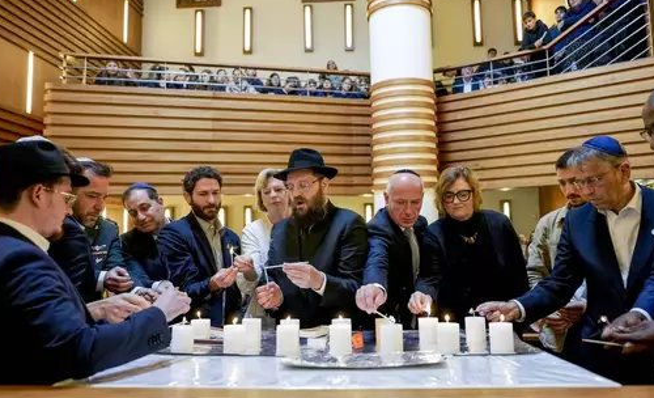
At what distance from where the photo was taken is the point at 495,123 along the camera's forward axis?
29.8 feet

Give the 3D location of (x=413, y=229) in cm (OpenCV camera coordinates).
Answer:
(50, 17, 316)

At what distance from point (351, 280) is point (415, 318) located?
0.52 meters

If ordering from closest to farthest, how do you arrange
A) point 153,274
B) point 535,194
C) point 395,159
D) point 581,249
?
point 581,249, point 153,274, point 395,159, point 535,194

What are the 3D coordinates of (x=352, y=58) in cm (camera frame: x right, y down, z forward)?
(62, -344, 1354)

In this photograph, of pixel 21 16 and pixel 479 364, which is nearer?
pixel 479 364

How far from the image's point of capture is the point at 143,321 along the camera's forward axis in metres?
1.53

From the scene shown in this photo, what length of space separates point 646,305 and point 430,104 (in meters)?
6.99

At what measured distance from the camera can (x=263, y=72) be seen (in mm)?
13278

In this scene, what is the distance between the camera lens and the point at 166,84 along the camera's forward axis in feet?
32.4

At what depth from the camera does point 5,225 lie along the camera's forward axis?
152 centimetres

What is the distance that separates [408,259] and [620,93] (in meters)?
6.06

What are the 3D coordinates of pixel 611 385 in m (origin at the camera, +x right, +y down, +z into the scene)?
(0.64, 0.42, 1.24)

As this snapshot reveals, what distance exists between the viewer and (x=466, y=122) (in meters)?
9.40

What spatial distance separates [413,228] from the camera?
125 inches

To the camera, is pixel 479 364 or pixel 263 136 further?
pixel 263 136

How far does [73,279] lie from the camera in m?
2.49

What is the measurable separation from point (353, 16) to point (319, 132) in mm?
4898

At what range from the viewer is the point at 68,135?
9149mm

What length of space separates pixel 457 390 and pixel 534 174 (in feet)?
26.2

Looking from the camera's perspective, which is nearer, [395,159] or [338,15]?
[395,159]

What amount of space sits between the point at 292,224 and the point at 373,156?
617 centimetres

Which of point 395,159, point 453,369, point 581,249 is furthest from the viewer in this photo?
point 395,159
